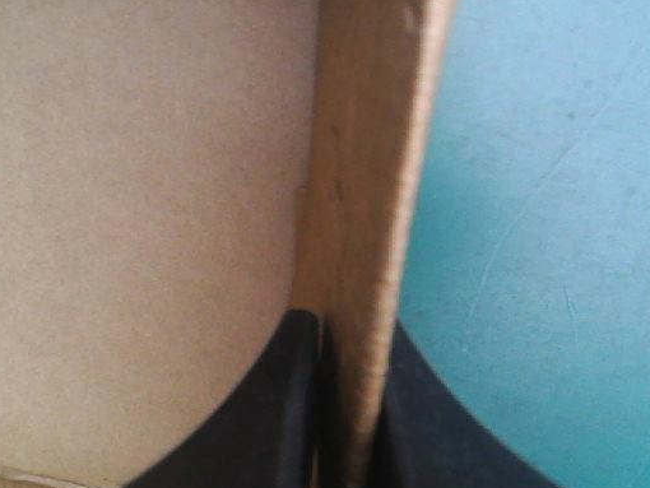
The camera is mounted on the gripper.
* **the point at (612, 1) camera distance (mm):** 169
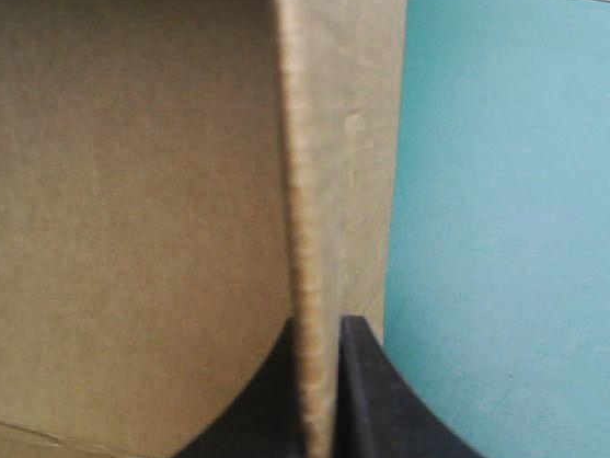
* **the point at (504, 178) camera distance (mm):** 395
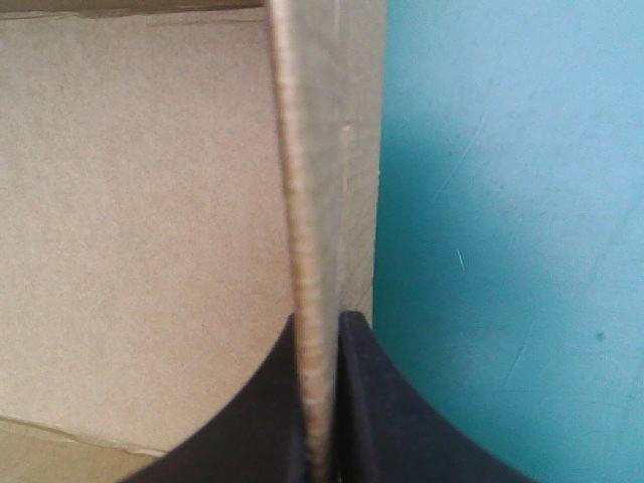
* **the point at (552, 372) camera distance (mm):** 258
